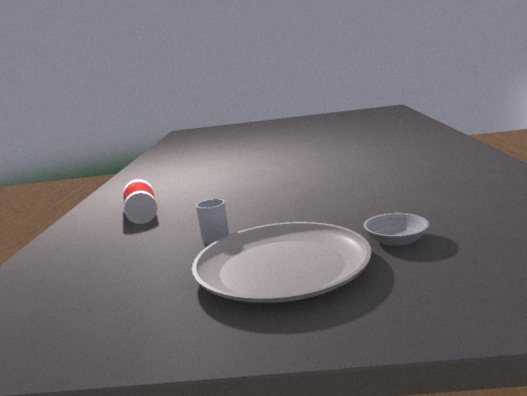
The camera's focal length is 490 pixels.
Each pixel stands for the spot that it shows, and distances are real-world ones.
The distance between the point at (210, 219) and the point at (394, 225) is 9.6 inches.
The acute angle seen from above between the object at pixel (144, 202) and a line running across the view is 74 degrees.
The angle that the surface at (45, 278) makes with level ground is 0 degrees.
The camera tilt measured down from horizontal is 17 degrees.
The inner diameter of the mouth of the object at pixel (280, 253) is 7.7 inches.
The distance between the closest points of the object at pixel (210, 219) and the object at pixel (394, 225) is 7.4 inches.
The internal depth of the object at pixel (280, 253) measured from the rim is 0.6 inches.
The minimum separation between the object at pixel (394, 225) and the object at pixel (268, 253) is 0.4 inches.
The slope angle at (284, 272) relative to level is 0 degrees.
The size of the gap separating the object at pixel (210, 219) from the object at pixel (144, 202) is 5.2 inches.
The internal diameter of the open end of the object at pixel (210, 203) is 1.4 inches.
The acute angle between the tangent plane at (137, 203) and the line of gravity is 0 degrees.
